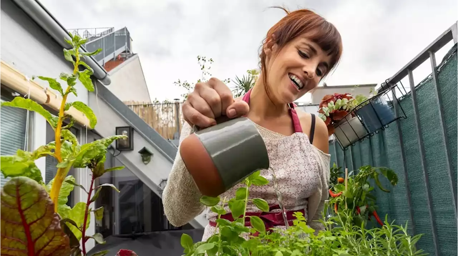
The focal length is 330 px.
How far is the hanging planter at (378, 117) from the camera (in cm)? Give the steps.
Edges: (363, 125), (390, 107)
Real span ≈ 14.6 cm
Apparent span = √((390 - 363)² + (125 - 107)²) = 32 px
Distance from the camera = focal length × real span / apparent span = 330 × 14.6 / 32 = 150.6 cm
